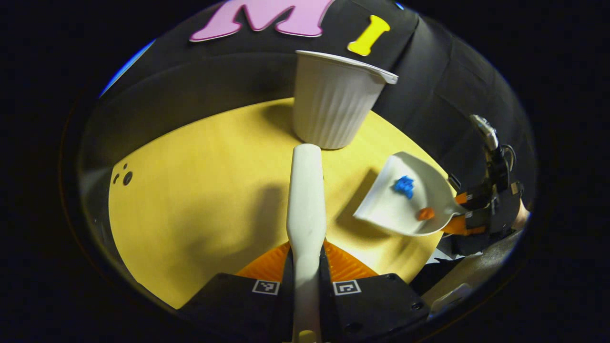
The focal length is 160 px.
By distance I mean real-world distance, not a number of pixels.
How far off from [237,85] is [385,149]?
490mm

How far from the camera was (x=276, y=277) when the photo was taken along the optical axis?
0.080 metres

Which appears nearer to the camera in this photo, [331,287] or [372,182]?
[331,287]

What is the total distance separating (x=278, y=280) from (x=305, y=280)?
0.023 meters

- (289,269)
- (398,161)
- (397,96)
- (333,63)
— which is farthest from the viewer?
(397,96)

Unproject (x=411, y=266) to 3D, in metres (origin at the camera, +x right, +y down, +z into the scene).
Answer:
(0.229, 0.224, 0.208)

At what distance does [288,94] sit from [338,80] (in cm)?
33.1

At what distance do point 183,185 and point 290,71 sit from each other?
468 mm

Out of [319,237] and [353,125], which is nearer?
[319,237]

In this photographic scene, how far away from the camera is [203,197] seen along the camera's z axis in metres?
0.243

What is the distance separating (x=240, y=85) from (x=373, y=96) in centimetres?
35.7

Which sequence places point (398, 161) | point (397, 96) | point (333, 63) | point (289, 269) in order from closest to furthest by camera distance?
point (289, 269) < point (333, 63) < point (398, 161) < point (397, 96)

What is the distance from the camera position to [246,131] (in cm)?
36.4

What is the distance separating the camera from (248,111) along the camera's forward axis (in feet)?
1.384

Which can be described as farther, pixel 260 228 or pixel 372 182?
pixel 372 182

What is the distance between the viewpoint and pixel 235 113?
40.7 cm

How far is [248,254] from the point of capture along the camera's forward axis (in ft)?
0.659

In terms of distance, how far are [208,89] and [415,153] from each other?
0.697m

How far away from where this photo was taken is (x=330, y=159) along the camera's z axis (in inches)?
13.81

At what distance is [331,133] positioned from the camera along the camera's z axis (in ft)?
1.039

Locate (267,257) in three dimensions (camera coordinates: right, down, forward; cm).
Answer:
(-3.2, 7.9, 10.9)

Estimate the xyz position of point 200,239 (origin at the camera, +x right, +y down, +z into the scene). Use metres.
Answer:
(-0.179, 0.127, 0.196)

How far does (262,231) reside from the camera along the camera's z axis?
0.754ft
